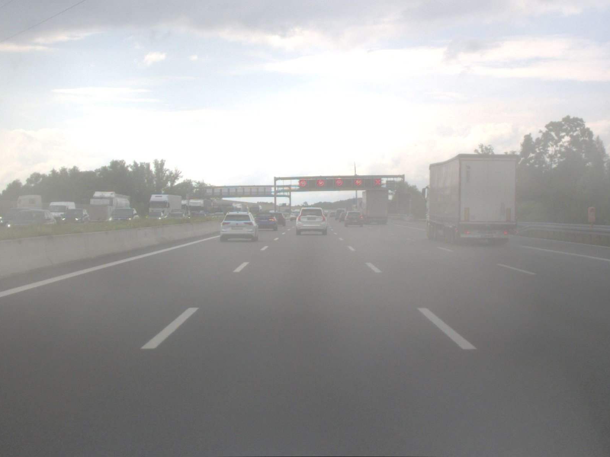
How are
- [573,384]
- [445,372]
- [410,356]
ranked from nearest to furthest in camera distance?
[573,384] < [445,372] < [410,356]

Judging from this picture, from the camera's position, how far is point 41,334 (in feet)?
51.8

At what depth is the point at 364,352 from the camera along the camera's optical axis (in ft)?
45.6

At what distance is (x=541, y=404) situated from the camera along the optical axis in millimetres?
10371

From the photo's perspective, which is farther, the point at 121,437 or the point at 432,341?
the point at 432,341

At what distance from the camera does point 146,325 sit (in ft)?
56.1

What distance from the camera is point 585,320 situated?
59.7 feet

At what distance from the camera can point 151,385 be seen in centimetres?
1121

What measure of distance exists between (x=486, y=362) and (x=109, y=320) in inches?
248

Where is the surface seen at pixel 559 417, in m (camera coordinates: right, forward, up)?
(1.88, 9.63, -1.39)

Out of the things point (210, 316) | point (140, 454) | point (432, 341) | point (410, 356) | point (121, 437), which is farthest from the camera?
point (210, 316)

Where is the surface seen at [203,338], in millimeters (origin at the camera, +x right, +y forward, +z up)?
(-1178, 15189, -1275)

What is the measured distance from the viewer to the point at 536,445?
845cm

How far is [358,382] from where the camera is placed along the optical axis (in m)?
11.6

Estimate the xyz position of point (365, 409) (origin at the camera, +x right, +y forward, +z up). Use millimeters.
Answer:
(455, 9882, -1363)

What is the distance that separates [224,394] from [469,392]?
207 cm

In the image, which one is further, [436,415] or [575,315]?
[575,315]

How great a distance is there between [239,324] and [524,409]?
7.72m

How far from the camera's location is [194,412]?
31.9 feet

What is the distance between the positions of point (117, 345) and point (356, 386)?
4.23m

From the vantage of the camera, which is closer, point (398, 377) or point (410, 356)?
point (398, 377)

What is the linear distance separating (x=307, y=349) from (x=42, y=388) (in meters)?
3.68

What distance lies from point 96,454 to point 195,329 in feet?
28.6
